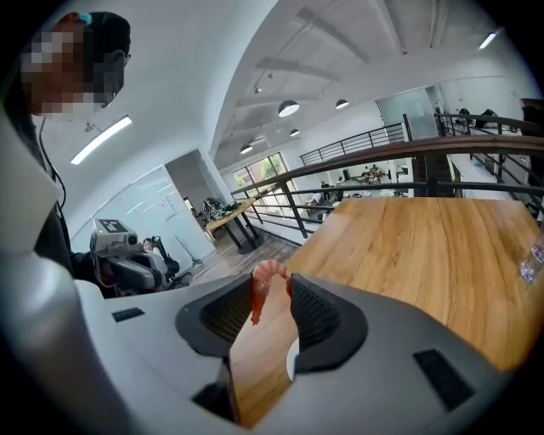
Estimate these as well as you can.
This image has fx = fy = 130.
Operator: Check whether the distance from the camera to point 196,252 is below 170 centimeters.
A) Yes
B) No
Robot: B
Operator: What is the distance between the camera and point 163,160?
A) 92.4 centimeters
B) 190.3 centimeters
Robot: B
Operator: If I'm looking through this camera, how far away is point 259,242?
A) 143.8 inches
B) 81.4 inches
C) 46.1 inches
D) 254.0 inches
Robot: B
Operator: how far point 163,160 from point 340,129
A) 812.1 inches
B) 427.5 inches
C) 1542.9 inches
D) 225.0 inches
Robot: D
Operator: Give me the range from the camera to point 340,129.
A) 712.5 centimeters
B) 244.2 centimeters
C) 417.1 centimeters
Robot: C
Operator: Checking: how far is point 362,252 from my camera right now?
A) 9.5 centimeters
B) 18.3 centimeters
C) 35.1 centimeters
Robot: C
